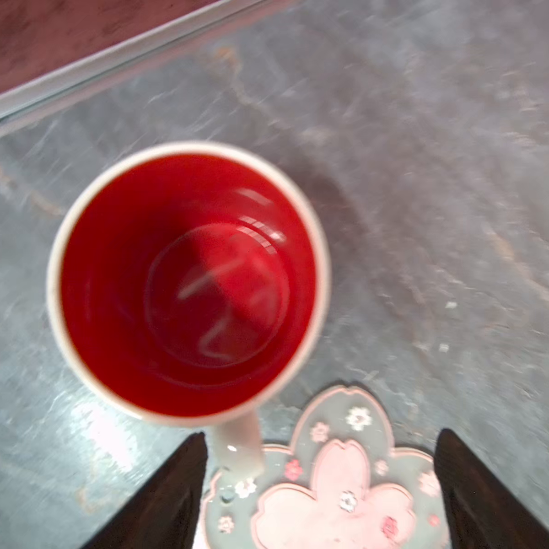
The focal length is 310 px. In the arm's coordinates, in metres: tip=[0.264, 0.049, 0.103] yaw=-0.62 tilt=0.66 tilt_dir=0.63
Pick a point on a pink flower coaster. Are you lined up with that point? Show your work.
Pink flower coaster: pixel (336, 490)
Going straight down, the gripper lands at: (279, 387)
Offset right in the image ≈ 0.035 m
Offset up in the image ≈ -0.058 m
Image right, in the arm's axes = (cos(yaw), sin(yaw)) = (cos(-0.62), sin(-0.62)) = (0.814, -0.581)
Image up, in the arm's axes = (-sin(yaw), cos(yaw)) = (0.581, 0.814)
Move = offset right · image right + offset up · image up = 0.035 · (0.814, -0.581) + (-0.058) · (0.581, 0.814) = (-0.005, -0.068) m
Goal = tip + move = (0.264, 0.049) + (-0.005, -0.068) = (0.259, -0.019) m
Length of the move = √((-0.005)² + (-0.068)²) = 0.068 m
Lined up (within 0.02 m)? 0.068 ≥ 0.02, so no
